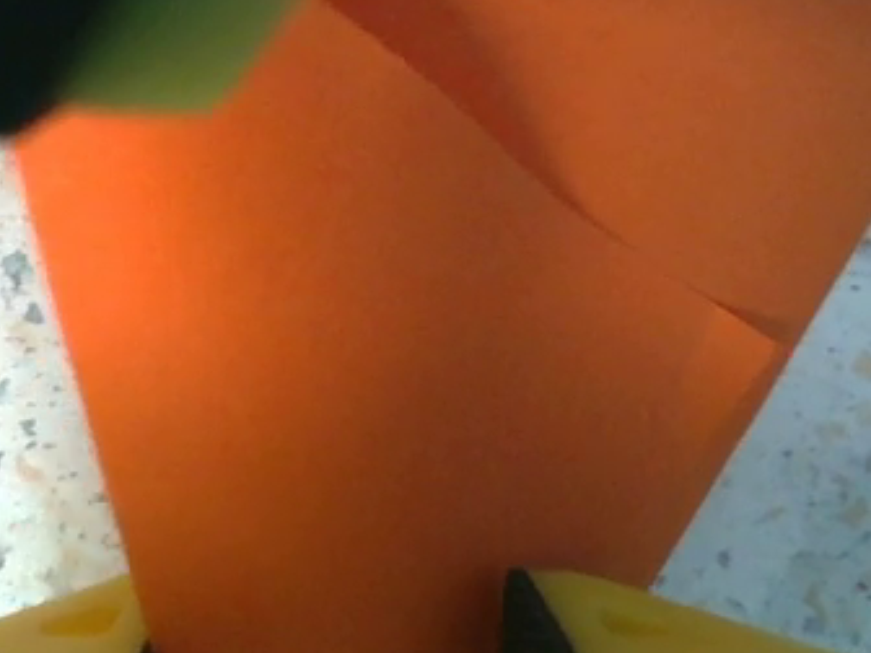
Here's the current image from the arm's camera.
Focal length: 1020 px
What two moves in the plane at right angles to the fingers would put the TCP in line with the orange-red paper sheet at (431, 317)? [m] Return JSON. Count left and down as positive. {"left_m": -0.007, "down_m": -0.026}
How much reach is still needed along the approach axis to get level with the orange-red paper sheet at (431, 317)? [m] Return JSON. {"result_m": 0.011}
